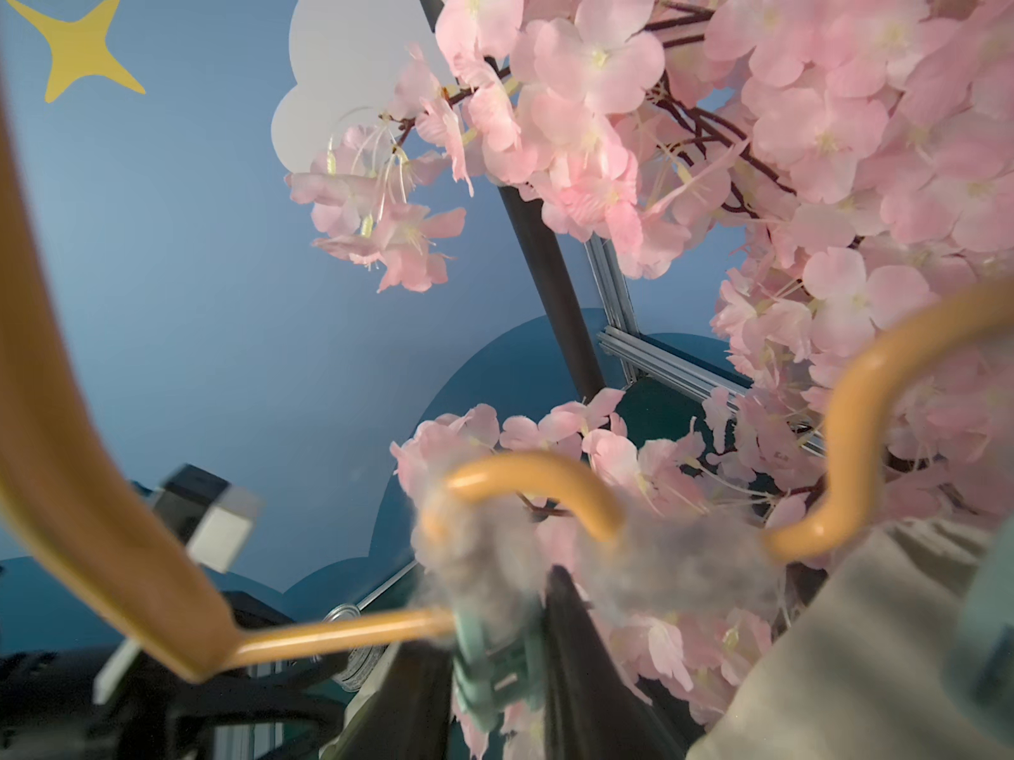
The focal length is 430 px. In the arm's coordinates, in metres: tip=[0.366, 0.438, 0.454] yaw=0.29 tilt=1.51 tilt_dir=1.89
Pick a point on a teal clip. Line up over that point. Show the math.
Teal clip: pixel (494, 672)
Going straight down, the gripper lands at: (493, 600)
Gap right in the picture ≈ 0.003 m
Gap up in the picture ≈ -0.018 m
Picture right, in the arm's axes = (cos(yaw), sin(yaw)) = (cos(0.29), sin(0.29)) = (0.958, 0.286)
Picture up, in the arm's axes = (-sin(yaw), cos(yaw)) = (-0.286, 0.958)
Move = gap right × picture right + gap up × picture up = 0.003 × (0.958, 0.286) + (-0.018) × (-0.286, 0.958) = (0.008, -0.016) m
Target = tip + move = (0.366, 0.438) + (0.008, -0.016) = (0.374, 0.422) m
Length of the move = √(0.008² + (-0.016)²) = 0.018 m
Lined up already (within 0.02 m)? 0.018 < 0.02, so yes
